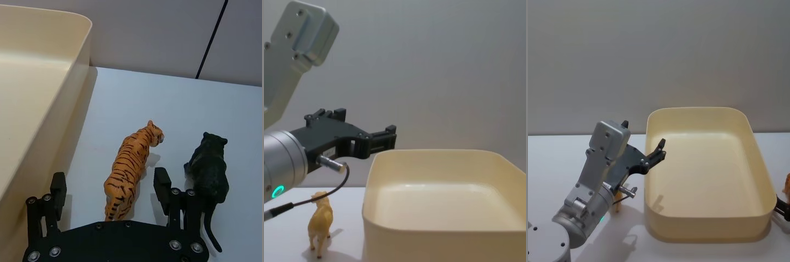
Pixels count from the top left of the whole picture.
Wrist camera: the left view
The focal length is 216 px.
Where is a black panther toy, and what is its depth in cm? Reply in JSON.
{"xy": [208, 167], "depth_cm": 16.5}
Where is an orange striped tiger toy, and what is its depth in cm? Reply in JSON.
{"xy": [130, 166], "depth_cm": 17.0}
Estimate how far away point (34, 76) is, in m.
0.338
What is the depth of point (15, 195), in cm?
14.1
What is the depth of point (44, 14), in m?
0.323
